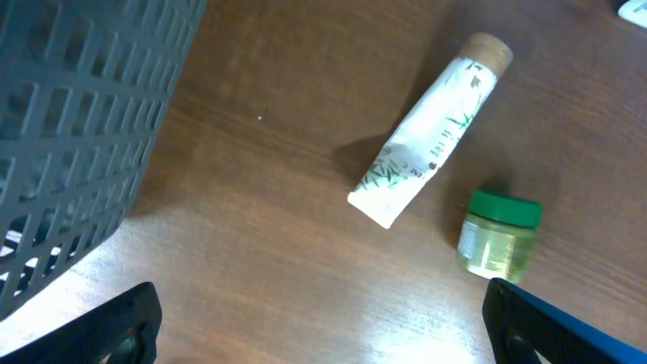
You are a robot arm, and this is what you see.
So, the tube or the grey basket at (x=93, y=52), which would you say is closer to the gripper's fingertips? the grey basket
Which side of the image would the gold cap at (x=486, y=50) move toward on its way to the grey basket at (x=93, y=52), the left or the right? left
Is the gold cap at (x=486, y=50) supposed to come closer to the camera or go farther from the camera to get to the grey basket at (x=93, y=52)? closer
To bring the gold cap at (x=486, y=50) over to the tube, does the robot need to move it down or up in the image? down
